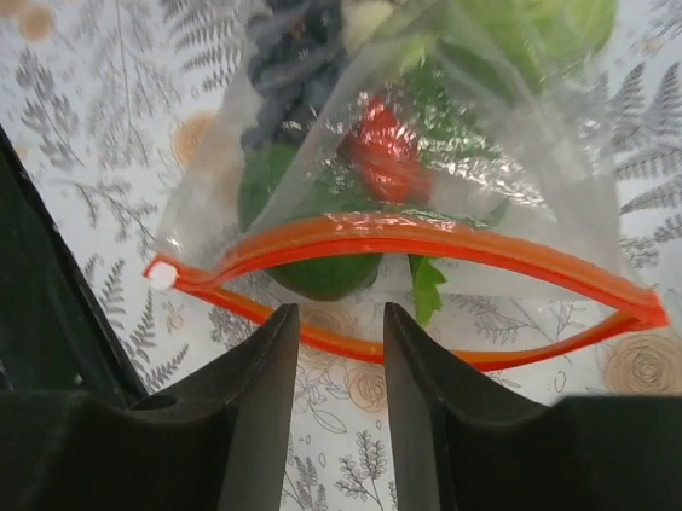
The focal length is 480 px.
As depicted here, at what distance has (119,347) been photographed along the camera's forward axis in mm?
295

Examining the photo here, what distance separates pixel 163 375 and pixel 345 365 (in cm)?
11.1

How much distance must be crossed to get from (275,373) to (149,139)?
26.7 cm

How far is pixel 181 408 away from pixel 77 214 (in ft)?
0.966

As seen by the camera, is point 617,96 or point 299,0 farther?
point 617,96

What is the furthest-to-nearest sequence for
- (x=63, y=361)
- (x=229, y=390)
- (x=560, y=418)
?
(x=63, y=361) > (x=229, y=390) > (x=560, y=418)

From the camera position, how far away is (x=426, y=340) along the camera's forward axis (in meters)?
0.110

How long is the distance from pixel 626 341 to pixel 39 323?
1.149 ft

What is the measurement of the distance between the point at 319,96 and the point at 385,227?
108 mm

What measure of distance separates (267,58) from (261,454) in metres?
0.210

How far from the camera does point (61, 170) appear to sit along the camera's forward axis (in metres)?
0.325

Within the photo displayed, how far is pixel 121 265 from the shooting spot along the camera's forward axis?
304 millimetres

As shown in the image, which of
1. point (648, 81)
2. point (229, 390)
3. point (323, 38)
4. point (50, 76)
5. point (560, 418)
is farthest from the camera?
point (50, 76)

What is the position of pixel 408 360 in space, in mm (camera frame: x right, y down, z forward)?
(14, 21, 97)

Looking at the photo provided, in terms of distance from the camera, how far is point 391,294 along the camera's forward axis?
0.257 m

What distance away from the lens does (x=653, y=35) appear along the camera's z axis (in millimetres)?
267

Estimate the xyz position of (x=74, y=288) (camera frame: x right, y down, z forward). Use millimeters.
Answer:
(-173, 21, 308)

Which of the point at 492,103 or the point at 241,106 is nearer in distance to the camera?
the point at 492,103

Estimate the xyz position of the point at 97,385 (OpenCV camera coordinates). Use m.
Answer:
(-0.150, 0.081, 0.293)

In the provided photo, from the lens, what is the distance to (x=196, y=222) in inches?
11.74

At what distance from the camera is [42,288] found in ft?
1.025

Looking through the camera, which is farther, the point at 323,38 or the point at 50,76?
the point at 50,76

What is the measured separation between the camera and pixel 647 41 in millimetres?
267
